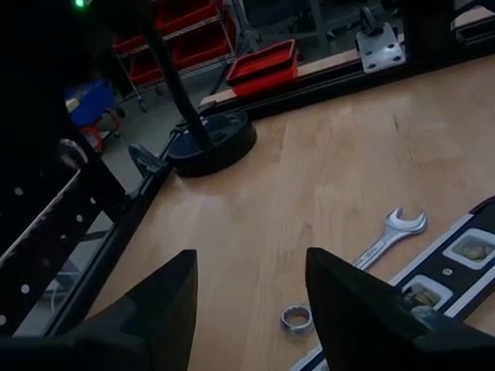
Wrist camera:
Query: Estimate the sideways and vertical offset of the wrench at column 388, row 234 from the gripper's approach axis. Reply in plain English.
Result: Move the gripper 12.0 cm right and 6.2 cm down.
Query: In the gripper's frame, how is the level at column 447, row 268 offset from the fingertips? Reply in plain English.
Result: The hand-frame displacement from the fingertips to the level at column 447, row 268 is 13.2 cm right, 5.9 cm down and 10.2 cm forward.
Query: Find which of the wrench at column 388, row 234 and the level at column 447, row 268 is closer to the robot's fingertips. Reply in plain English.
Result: My pick is the level.
